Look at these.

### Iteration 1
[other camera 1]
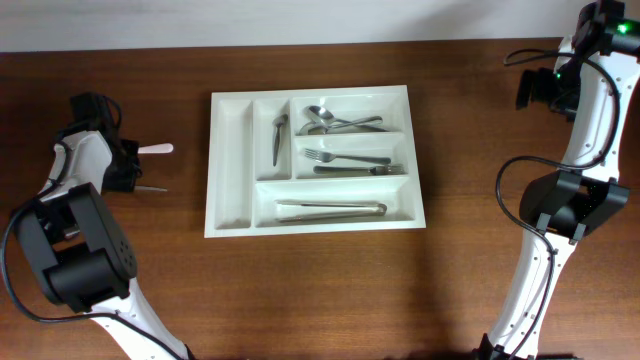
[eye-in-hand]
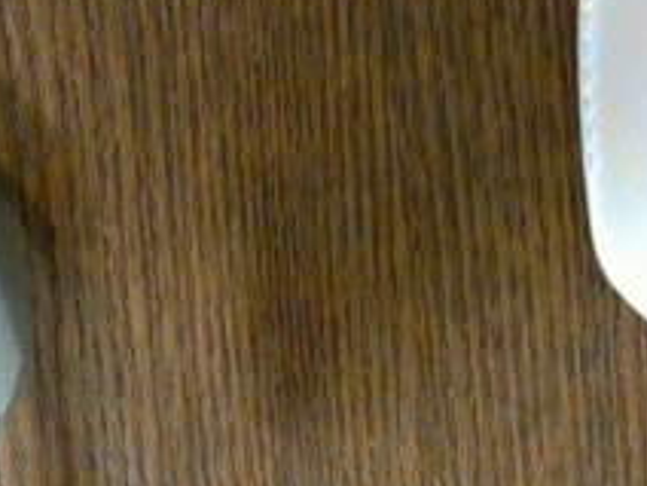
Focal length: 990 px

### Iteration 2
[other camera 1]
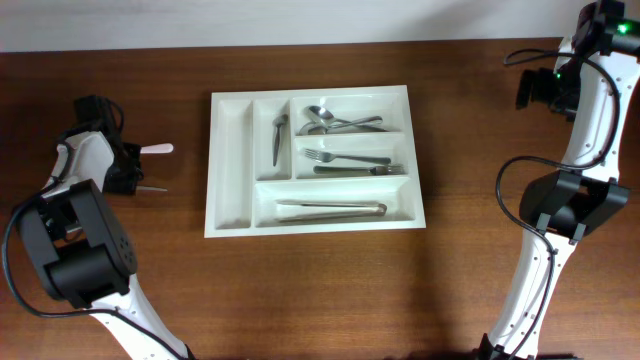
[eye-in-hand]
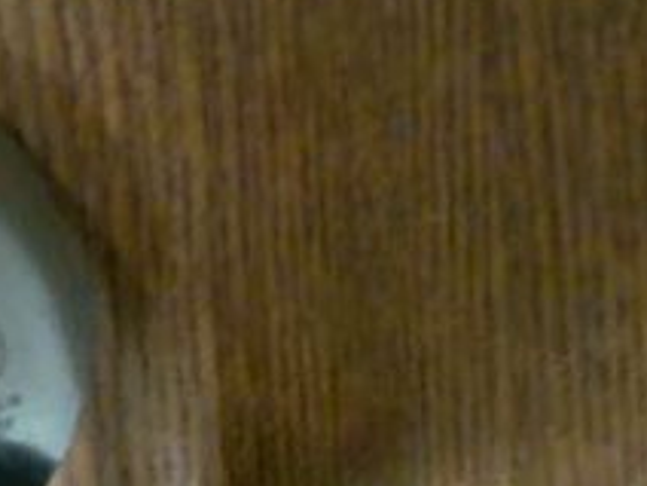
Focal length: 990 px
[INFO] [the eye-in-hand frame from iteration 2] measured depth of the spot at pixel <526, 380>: 106 mm

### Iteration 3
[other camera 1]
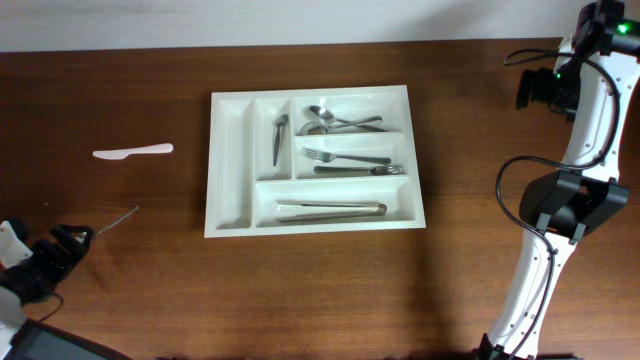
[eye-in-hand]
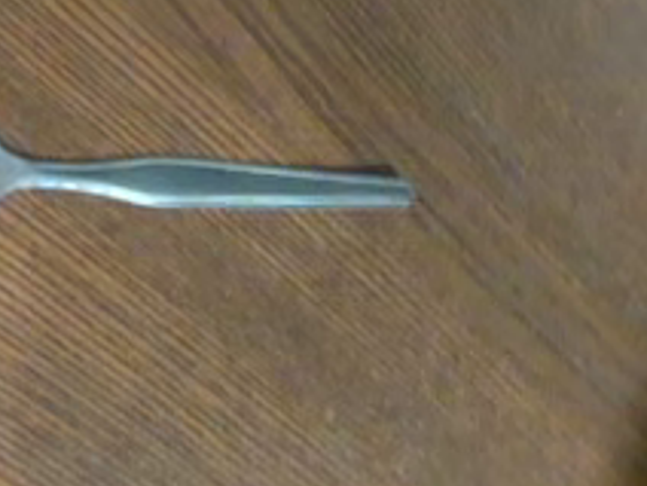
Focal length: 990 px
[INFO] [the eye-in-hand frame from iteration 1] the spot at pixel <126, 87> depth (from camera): 102 mm
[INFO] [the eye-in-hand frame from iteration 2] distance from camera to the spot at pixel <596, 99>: 101 mm
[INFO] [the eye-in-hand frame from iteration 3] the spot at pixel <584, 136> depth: 289 mm
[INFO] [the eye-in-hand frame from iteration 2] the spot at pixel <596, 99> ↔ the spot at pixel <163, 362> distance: 50 mm
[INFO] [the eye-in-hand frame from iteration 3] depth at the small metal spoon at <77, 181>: 196 mm
